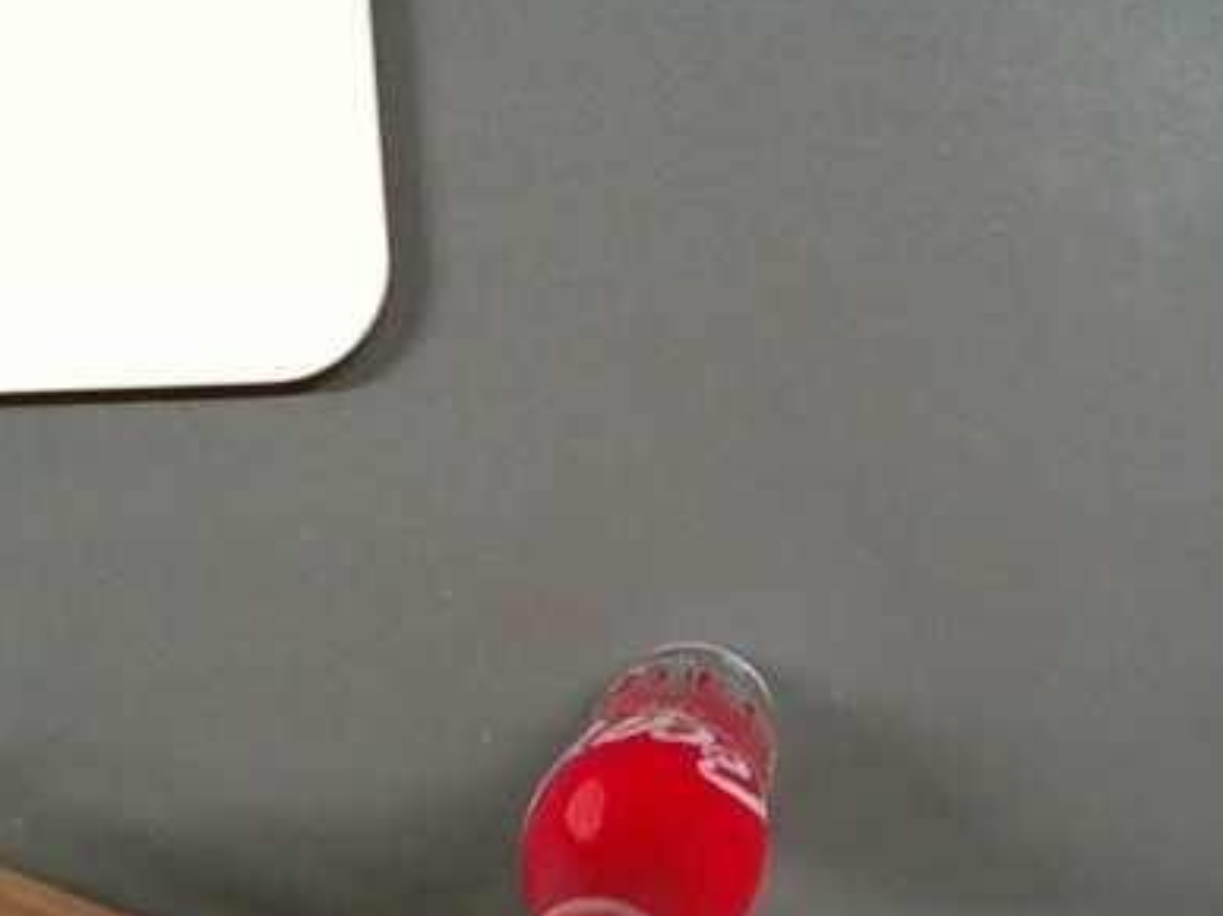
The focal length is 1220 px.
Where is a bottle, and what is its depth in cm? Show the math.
Location: (646, 829)
Edges: (522, 860), (752, 900)
Apparent size = √((752 - 522)² + (900 - 860)²) = 233 px
Real size ≈ 4.7 cm
Distance from the camera = focal length × real size / apparent size = 1220 × 4.7 / 233 = 24.6 cm
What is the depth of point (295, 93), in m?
0.33
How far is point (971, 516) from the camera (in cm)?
35.1
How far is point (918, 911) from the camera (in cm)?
36.6
